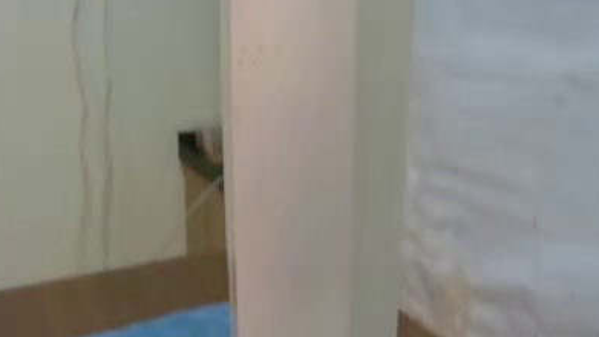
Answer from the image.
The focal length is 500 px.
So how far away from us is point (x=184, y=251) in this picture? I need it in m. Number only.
1.853
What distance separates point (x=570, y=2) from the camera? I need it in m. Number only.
0.545
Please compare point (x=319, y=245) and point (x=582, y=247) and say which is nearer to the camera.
point (x=319, y=245)
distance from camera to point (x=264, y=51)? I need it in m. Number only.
0.064
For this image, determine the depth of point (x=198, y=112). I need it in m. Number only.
1.769
